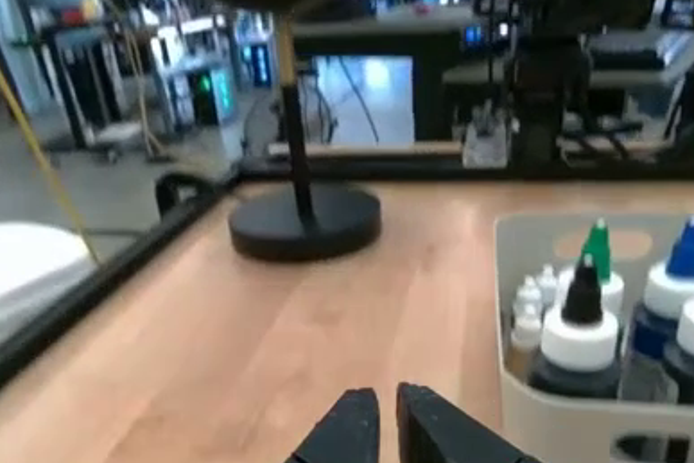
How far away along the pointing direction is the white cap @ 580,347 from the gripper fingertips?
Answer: About 10 centimeters.
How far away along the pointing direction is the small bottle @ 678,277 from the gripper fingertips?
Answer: About 14 centimeters.
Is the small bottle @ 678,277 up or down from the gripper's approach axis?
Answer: Down.
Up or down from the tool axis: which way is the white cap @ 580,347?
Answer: Down.
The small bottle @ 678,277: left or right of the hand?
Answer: Right.
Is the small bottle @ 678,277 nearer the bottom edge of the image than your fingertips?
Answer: No.
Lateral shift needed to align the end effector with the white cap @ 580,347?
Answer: Right by 9 centimeters.
